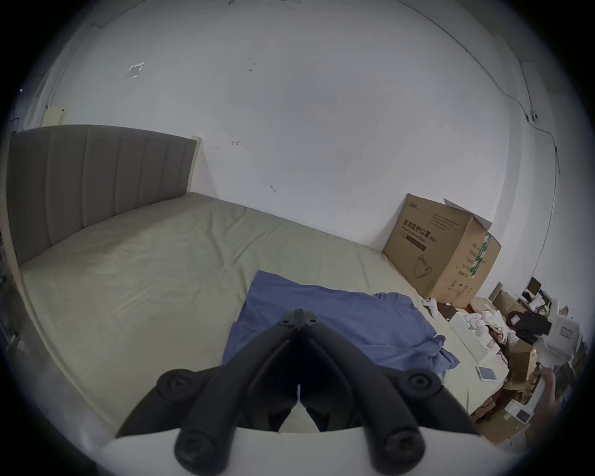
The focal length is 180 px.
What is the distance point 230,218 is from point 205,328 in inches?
25.84

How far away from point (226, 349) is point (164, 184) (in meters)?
0.919

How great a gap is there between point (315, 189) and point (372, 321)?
34.68 inches

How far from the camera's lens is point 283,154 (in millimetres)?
1038

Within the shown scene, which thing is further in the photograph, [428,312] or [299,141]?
[299,141]

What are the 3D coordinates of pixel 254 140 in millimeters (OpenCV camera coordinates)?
(-278, -631, 995)

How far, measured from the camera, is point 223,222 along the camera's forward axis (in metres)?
0.771

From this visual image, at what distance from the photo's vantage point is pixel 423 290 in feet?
2.490

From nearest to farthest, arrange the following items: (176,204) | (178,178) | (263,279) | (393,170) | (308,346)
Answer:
(308,346) → (263,279) → (176,204) → (178,178) → (393,170)

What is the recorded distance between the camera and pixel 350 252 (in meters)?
0.989

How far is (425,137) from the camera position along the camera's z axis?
37.71 inches

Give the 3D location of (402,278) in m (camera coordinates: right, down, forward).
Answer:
(0.603, 0.230, 0.882)

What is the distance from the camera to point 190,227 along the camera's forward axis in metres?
0.613

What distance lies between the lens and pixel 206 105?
2.875 ft

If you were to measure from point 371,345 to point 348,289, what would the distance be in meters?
0.243

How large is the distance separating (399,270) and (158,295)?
3.977 ft

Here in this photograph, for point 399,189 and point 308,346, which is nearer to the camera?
point 308,346

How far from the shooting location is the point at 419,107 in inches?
34.21

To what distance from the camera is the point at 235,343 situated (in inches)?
10.95

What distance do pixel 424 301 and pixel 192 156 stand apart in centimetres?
157.5

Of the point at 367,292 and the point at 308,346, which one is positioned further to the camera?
the point at 367,292

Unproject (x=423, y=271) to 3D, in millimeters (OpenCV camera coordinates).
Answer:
(696, 182, 809)

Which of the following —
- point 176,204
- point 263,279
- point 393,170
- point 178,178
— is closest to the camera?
point 263,279
